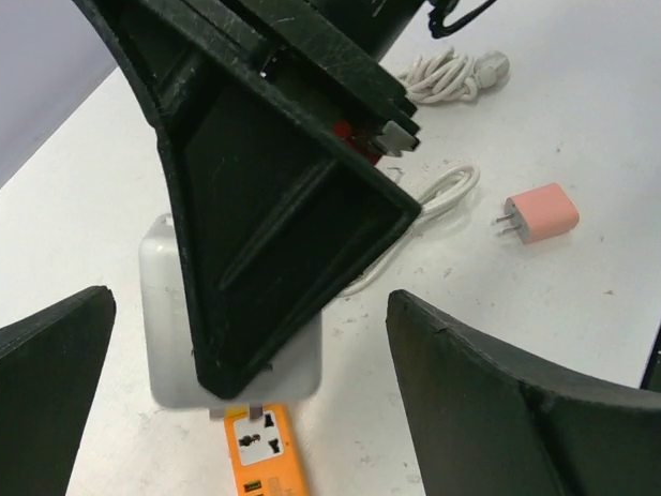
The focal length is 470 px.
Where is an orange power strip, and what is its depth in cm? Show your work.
Position in the image: (267, 452)
Edge pixels: (230, 458), (294, 447)
Size in the image = √((294 − 230)² + (458 − 447)²) = 65 px
True size ≈ 5.0 cm
Depth = focal length × true size / size in the image = 470 × 5.0 / 65 = 36.2 cm
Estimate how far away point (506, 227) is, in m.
0.422
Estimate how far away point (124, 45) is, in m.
0.100
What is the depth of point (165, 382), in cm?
14.3
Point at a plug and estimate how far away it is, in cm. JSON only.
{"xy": [165, 303], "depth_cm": 13.6}
